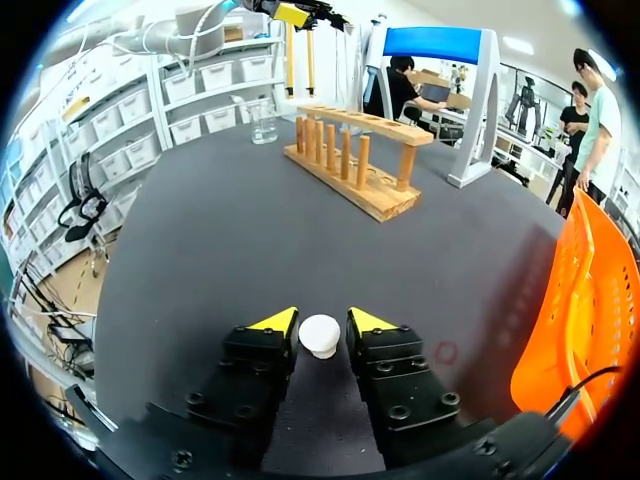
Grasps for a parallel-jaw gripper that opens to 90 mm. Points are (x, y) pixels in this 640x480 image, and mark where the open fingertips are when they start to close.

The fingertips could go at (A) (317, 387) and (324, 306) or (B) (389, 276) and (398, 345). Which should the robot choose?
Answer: A

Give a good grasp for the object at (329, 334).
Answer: [[285, 348], [357, 338]]

